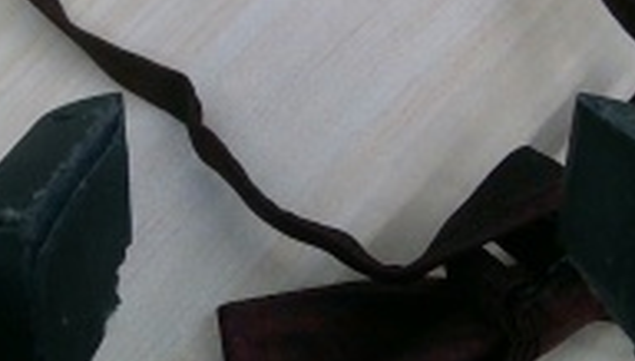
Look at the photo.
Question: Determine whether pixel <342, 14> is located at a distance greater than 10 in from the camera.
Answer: No

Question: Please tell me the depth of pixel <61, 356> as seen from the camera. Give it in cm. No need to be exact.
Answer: Somewhere near 8 cm.

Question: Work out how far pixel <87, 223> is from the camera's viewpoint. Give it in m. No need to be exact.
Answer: Depth: 0.09 m.

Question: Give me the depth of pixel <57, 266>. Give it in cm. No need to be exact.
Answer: Estimated at 8 cm.

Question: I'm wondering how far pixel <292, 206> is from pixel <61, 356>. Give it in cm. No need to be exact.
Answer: Roughly 8 cm in a straight line.

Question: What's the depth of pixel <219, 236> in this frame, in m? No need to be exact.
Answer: I'd say 0.15 m.

